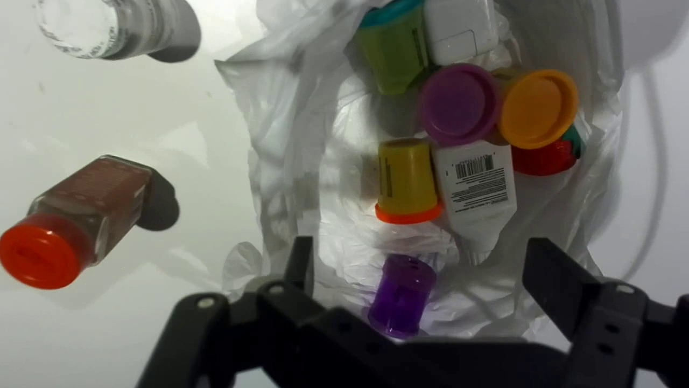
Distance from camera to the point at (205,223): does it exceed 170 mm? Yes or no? yes
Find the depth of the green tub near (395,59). 248 mm
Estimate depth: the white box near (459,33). 253 mm
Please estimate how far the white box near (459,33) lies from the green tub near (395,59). 46 mm
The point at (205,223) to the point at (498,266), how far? 249 mm
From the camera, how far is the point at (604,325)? 93 mm
